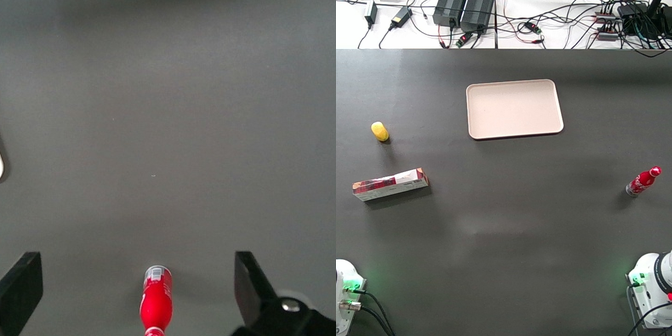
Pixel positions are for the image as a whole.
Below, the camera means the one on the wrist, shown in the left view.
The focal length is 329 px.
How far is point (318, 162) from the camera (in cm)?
60.5
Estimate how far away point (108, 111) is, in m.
0.601
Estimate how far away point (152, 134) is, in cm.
60.5
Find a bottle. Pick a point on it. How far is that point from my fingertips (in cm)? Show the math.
Where the fingertips would meet: at (134, 257), depth ≈ 15.5 cm
Bottle: at (156, 307), depth ≈ 50.6 cm
Ahead = object depth - fingertip depth = 50.6 - 15.5 = 35.1 cm
Right of the fingertips ≈ 1.1 cm
Down from the fingertips ≈ 19.9 cm
Distance = sqrt(ahead^2 + right^2 + down^2) = sqrt(35.1^2 + 1.1^2 + 19.9^2) = 40.4 cm
